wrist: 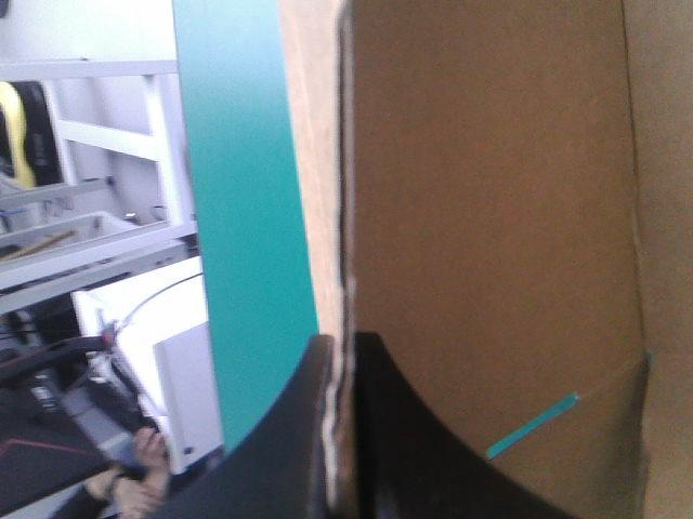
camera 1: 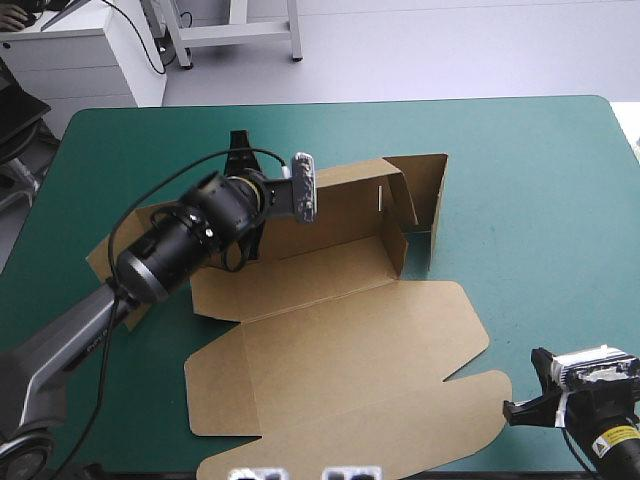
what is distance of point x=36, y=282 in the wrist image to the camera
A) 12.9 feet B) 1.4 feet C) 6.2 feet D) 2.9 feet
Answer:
C) 6.2 feet
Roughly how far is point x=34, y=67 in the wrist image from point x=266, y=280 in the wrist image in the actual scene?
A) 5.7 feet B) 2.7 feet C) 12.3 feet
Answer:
A) 5.7 feet
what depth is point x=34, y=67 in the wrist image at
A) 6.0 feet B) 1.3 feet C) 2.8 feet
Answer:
A) 6.0 feet
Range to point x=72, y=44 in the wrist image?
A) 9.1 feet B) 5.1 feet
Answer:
A) 9.1 feet
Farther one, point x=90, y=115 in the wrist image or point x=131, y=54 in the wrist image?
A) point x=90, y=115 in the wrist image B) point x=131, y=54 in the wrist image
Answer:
A) point x=90, y=115 in the wrist image
